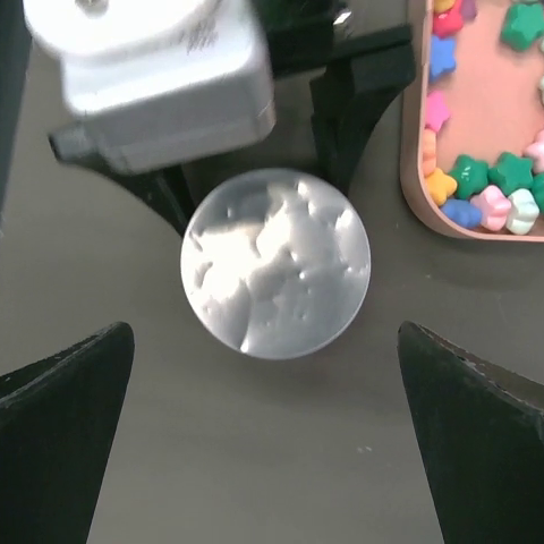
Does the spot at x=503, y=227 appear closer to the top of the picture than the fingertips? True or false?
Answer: True
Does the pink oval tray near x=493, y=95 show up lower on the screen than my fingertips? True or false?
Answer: False
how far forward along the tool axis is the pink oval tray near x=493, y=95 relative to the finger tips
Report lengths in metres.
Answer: 0.156 metres
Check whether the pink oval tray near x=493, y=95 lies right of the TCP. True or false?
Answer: True
